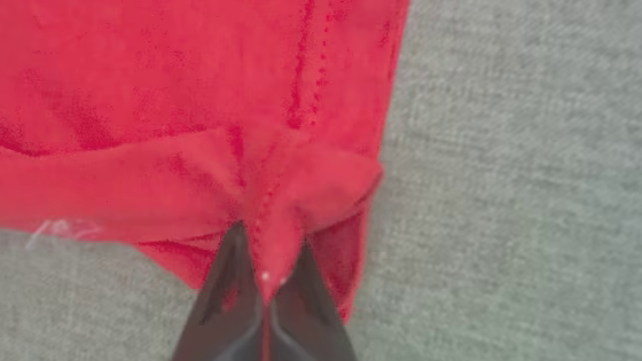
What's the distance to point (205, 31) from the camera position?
~11.2 centimeters

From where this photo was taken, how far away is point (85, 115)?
~11.5 centimeters

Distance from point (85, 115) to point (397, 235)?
~6.8 centimeters

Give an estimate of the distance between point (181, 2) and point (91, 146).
~3.5 centimeters

